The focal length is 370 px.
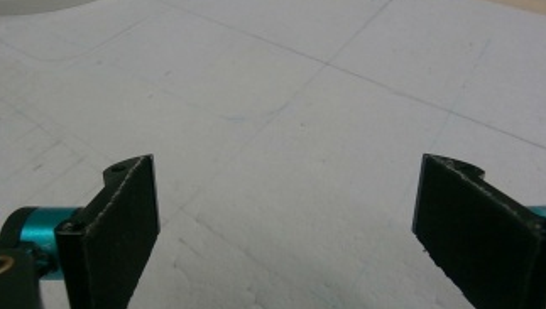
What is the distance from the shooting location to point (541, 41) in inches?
9.57

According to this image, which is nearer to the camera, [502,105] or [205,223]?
[205,223]

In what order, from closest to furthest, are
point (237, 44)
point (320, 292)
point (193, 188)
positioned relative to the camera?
point (320, 292) < point (193, 188) < point (237, 44)

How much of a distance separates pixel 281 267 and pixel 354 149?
7.2cm

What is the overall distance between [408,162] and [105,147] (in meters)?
0.15

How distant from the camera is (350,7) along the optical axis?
0.27 meters

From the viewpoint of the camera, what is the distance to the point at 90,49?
0.23 meters

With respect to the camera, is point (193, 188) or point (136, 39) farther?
point (136, 39)

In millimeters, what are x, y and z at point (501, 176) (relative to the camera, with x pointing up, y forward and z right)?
(-10, 174, 104)

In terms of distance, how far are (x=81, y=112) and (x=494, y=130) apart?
216 millimetres

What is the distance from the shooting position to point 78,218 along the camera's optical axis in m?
0.07

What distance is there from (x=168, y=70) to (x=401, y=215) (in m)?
0.15

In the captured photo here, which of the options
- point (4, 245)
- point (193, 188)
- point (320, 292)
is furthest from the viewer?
point (193, 188)

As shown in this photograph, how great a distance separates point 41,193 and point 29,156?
0.03 m

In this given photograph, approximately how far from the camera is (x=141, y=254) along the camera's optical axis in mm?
88

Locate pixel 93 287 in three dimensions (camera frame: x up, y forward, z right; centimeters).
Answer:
(-2.5, 6.5, -3.3)

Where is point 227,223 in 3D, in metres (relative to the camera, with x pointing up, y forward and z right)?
(-0.029, 0.153, -0.019)

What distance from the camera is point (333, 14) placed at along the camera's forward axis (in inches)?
10.37

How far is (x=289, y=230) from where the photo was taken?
153 mm

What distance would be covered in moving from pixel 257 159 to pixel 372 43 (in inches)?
4.74

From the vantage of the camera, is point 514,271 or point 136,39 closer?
point 514,271

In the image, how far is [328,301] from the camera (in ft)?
0.44

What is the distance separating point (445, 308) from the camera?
5.27 inches
